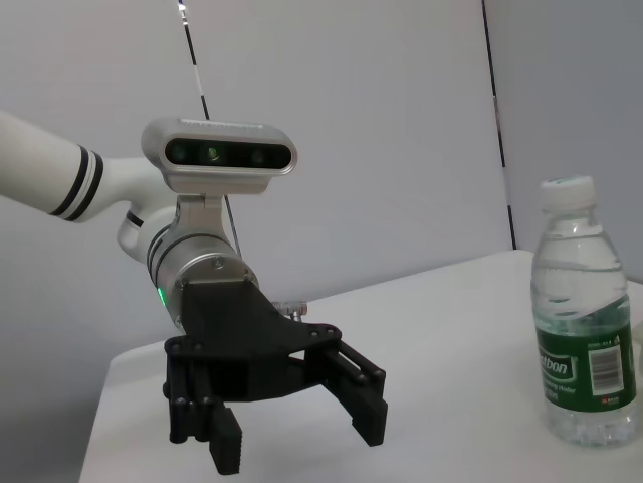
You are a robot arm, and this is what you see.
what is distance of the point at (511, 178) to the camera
approximately 89.5 cm
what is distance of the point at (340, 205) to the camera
approximately 87.3 cm
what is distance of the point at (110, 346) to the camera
approximately 83.4 cm
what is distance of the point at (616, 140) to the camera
approximately 67.7 cm
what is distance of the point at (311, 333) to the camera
approximately 31.8 cm
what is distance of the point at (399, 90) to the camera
approximately 85.3 cm
